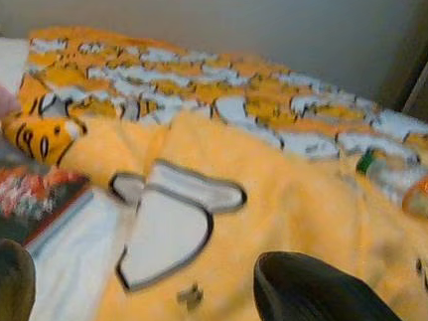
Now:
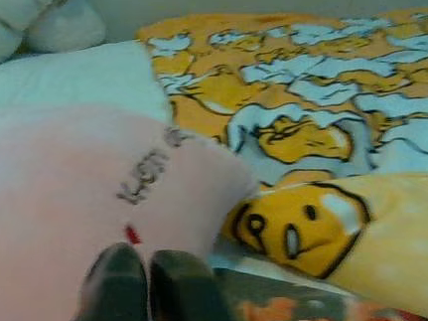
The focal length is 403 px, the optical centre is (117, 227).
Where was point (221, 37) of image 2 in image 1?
[90, 46]
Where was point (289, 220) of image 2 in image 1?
[44, 133]
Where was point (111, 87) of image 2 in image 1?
out of view
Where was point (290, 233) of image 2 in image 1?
[43, 141]
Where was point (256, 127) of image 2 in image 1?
[70, 100]
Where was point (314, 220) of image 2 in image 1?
[57, 133]
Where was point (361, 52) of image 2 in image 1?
[180, 70]
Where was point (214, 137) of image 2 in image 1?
[35, 99]
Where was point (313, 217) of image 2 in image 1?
[57, 132]
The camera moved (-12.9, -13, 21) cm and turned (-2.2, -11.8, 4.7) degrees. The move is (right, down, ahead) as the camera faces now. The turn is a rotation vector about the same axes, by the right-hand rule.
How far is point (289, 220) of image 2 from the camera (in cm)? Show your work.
Match in image 1: (44, 133)
Lens distortion: small
With the camera's turn undone = (44, 133) rotated by (2.2, 11.8, -4.7) degrees = (119, 121)
Shift in x = 119 − 289 = -170 px
Pixels from centre = 119 − 117 = 2 px
Depth = (focal length × move right − pixels from centre × move ahead) ÷ shift = (403 × (-12.9) − 2 × 21) ÷ (-170) = (-5198.7 − 42) ÷ (-170) = -5240.7 ÷ (-170) = 30.8 cm
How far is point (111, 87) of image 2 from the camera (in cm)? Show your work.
Match in image 1: out of view, so can't triangulate
Depth by eye ≈ 74.5 cm
